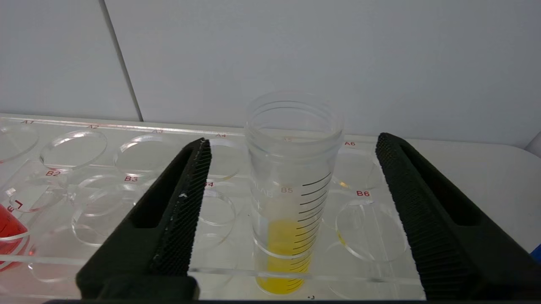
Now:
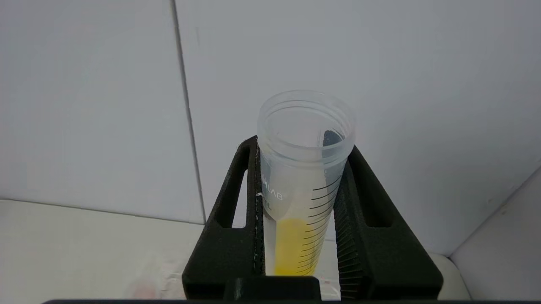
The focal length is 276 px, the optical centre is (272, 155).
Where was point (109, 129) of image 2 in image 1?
out of view
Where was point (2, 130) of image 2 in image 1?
out of view
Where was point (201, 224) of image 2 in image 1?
[129, 122]
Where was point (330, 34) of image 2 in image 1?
out of view
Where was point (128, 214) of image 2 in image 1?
[10, 115]
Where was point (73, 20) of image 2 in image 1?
out of view
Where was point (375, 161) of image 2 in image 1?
out of view
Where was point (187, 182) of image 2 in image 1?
[80, 18]
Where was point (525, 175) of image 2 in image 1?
out of view
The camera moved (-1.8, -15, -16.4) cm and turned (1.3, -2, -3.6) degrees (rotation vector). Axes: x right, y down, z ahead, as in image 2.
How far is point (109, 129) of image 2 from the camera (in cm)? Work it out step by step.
Same point in image 1: out of view, so can't triangulate
Estimated depth ≈ 33.5 cm
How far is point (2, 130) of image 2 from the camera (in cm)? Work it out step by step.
Same point in image 1: out of view, so can't triangulate
Estimated depth ≈ 35.8 cm
